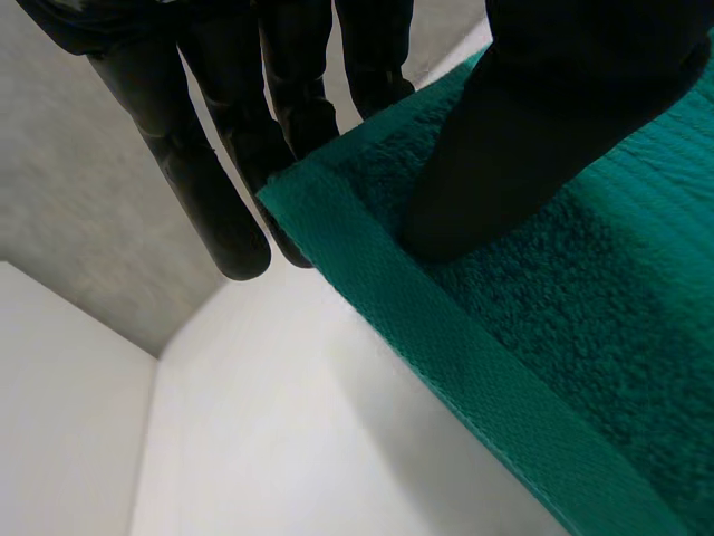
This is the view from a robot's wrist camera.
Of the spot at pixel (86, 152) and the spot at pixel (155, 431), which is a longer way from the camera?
The spot at pixel (86, 152)
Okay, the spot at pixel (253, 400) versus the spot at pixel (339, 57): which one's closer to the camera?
The spot at pixel (253, 400)
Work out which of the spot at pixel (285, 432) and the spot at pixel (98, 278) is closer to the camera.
The spot at pixel (285, 432)
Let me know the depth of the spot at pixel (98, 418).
47.3 centimeters
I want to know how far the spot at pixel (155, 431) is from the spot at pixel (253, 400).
18.3 centimeters
